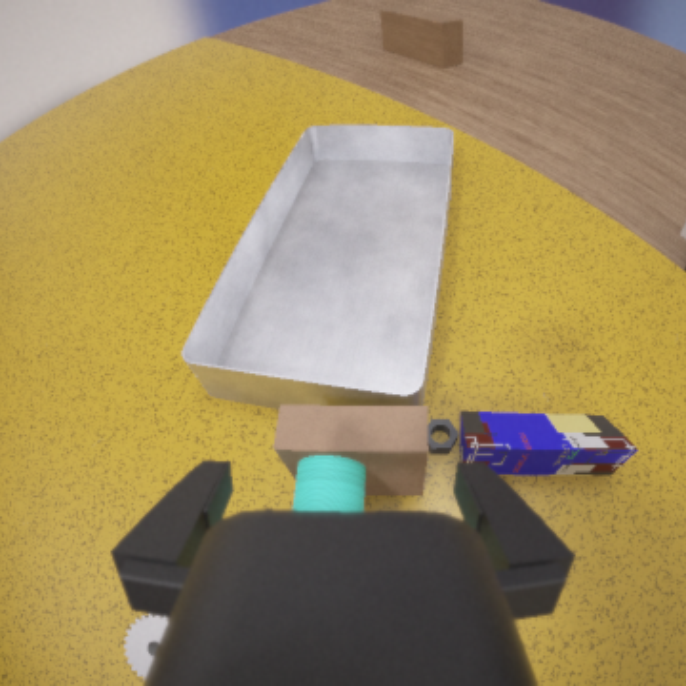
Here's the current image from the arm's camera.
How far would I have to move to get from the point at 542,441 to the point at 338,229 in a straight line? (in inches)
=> 10.2 inches
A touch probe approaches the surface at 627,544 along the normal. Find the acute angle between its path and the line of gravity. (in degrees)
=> 0°
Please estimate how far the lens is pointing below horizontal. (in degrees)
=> 53°
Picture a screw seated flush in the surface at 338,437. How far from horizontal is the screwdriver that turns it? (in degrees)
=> 90°
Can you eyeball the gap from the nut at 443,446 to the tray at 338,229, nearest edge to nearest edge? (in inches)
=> 0.3 inches
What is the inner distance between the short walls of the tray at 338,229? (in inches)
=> 11.9 inches
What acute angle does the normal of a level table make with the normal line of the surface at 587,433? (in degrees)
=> 44°
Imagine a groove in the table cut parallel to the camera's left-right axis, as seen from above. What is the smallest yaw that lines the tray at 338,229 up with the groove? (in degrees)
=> 77°
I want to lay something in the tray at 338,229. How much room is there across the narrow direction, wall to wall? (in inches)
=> 6.0 inches
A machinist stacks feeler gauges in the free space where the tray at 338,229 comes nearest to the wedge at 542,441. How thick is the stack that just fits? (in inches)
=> 1.0 inches
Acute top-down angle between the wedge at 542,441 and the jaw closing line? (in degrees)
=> 8°
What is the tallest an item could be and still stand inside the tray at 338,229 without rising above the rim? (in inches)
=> 1.7 inches
